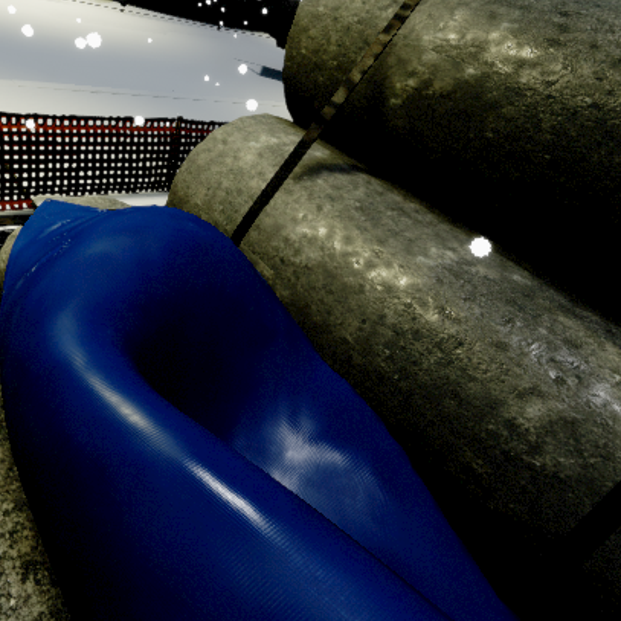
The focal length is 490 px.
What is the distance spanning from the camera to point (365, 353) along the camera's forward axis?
11.2ft

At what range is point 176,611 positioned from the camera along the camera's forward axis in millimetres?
872

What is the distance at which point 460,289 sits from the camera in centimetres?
335

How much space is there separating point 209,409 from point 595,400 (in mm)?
2256

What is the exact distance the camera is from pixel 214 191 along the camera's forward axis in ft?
14.7

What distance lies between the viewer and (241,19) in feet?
83.1

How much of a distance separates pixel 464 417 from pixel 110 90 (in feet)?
33.8

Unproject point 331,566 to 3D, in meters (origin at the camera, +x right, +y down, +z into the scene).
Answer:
(0.03, 0.46, 0.89)

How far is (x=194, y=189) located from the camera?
4.61 m

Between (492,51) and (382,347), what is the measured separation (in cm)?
224

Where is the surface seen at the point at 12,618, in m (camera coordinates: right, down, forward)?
(-0.71, 0.73, 1.12)

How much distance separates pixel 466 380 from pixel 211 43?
70.8 feet

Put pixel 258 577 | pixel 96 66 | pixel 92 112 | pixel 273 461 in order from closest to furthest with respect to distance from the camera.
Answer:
pixel 258 577, pixel 273 461, pixel 92 112, pixel 96 66

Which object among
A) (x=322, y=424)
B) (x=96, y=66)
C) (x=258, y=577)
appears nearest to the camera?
(x=258, y=577)

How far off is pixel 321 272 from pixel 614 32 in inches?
94.5

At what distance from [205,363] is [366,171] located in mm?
3310

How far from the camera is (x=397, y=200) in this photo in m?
4.03

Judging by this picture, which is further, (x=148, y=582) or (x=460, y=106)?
(x=460, y=106)

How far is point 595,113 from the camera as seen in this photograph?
10.2 ft

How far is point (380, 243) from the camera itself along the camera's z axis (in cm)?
366

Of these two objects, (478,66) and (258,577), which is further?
(478,66)

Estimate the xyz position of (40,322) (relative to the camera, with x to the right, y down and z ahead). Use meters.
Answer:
(-0.70, 0.03, 1.22)

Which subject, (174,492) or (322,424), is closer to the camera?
(174,492)
